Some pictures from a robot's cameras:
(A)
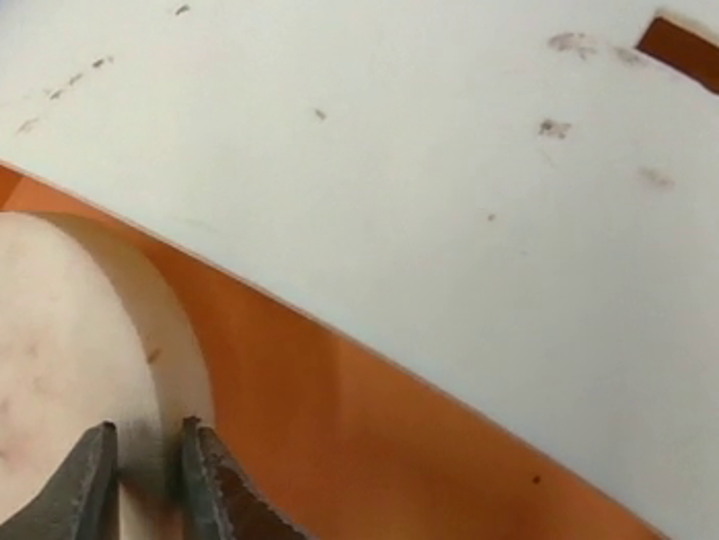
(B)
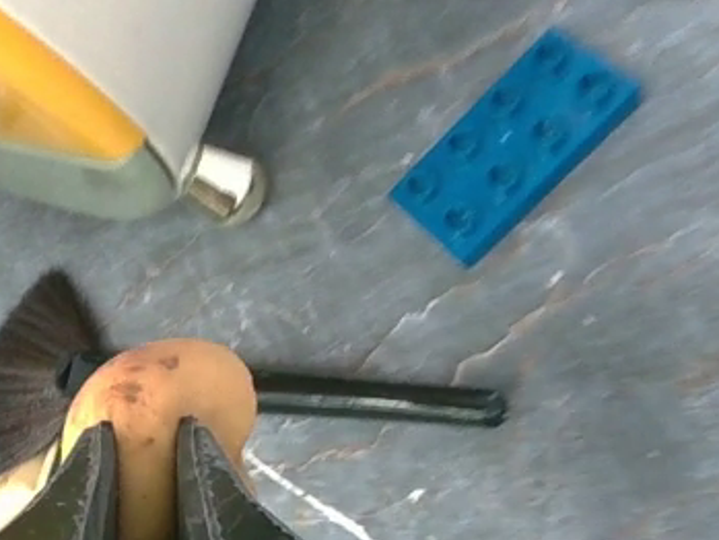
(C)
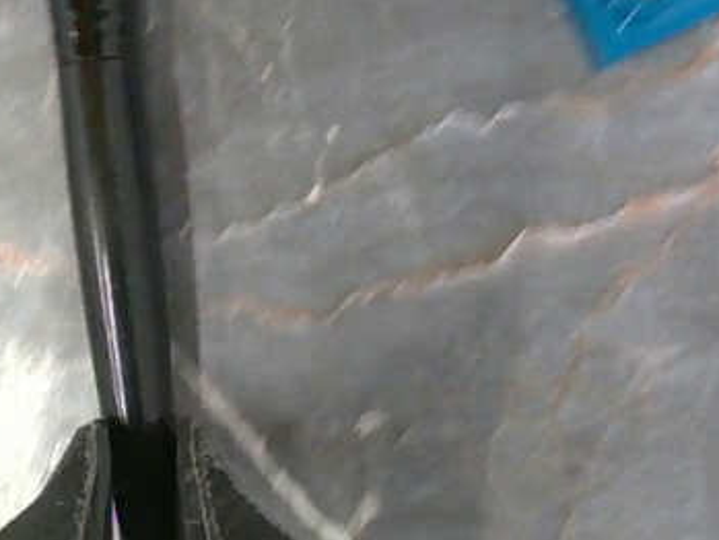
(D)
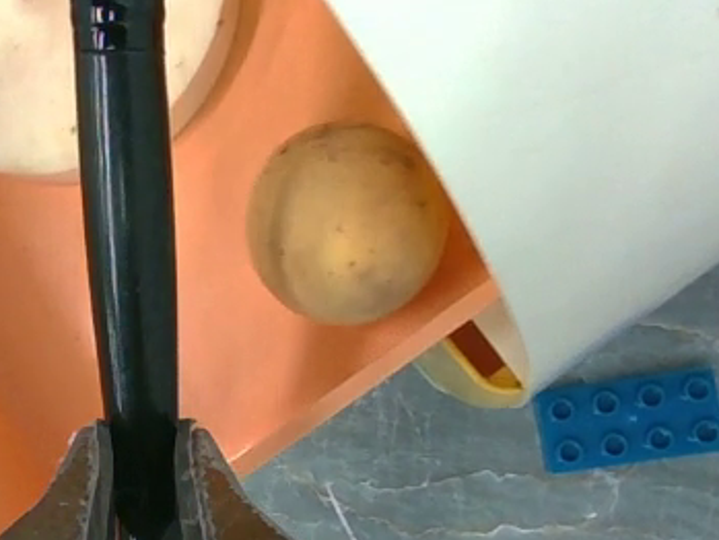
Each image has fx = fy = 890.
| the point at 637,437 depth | 14.3 inches |
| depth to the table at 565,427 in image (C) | 5.9 inches |
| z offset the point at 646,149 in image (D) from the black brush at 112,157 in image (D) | 1.5 inches |
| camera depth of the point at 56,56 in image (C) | 5.7 inches |
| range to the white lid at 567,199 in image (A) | 4.9 inches |
